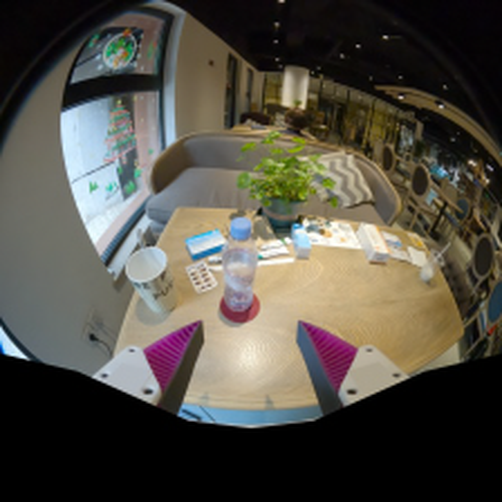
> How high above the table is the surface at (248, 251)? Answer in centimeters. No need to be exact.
18 cm
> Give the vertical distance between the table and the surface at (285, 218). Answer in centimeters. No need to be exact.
5 cm
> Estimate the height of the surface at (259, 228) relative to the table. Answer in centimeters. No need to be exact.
2 cm
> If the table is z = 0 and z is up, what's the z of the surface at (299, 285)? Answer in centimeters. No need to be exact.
0 cm
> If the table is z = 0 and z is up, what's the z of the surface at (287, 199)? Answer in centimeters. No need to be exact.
13 cm
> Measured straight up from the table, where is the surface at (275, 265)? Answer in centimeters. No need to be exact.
0 cm
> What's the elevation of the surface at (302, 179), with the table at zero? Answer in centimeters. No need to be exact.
19 cm
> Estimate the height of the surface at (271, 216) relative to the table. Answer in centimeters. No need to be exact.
5 cm
